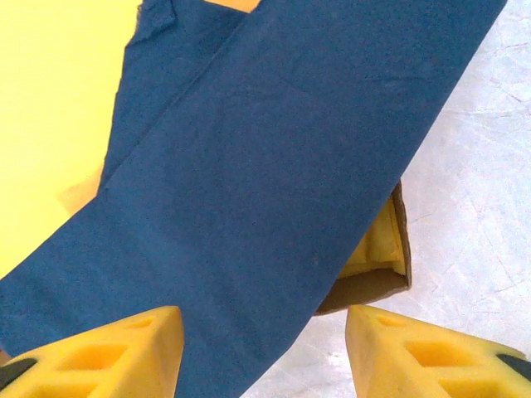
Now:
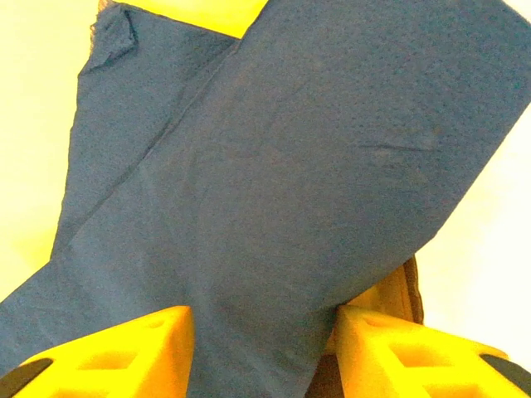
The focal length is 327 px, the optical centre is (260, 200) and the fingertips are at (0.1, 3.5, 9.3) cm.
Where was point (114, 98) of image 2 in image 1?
[155, 66]
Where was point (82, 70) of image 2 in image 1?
[128, 43]
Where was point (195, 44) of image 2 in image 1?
[224, 21]
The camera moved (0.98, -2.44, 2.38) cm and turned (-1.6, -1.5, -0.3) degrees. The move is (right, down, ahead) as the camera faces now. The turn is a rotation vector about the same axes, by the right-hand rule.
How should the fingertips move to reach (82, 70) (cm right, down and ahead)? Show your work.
Match in image 1: (128, 43)
Lens distortion: small
With the camera's turn undone = (128, 43) rotated by (1.6, 1.5, 0.3) degrees = (137, 33)
Parallax in x = 137 - 82 = 55 px
Pixels from centre = 137 - 260 = -123 px
Depth = (focal length · move right - pixels from centre · move ahead) / parallax = (327 · 0.98 - (-123) · 2.38) / 55 = (320.46 - (-292.74)) / 55 = 613.2 / 55 = 11.1 cm
Right of the camera = (x - centre x) · depth / focal length = (82 - 260) · 11.1 / 327 = -6.0 cm
Down from the camera = (y - centre y) · depth / focal length = (70 - 200) · 11.1 / 327 = -4.4 cm
From the fingertips = (right, down, depth) - fingertips = (-6.0, -4.4, 11.1) - (0.1, 3.5, 9.3) = (-6.1, -7.9, 1.8) cm
Is that point where the fingertips would close? no
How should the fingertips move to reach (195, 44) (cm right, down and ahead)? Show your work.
Match in image 1: (224, 21)
Lens distortion: small
With the camera's turn undone = (224, 21) rotated by (1.6, 1.5, 0.3) degrees = (233, 9)
Parallax in x = 233 - 195 = 38 px
Pixels from centre = 233 - 260 = -27 px
Depth = (focal length · move right - pixels from centre · move ahead) / parallax = (327 · 0.98 - (-27) · 2.38) / 38 = (320.46 - (-64.26)) / 38 = 384.72 / 38 = 10.1 cm
Right of the camera = (x - centre x) · depth / focal length = (195 - 260) · 10.1 / 327 = -2.0 cm
Down from the camera = (y - centre y) · depth / focal length = (44 - 200) · 10.1 / 327 = -4.8 cm
From the fingertips = (right, down, depth) - fingertips = (-2.0, -4.8, 10.1) - (0.1, 3.5, 9.3) = (-2.1, -8.3, 0.8) cm
Is that point where the fingertips would close? no
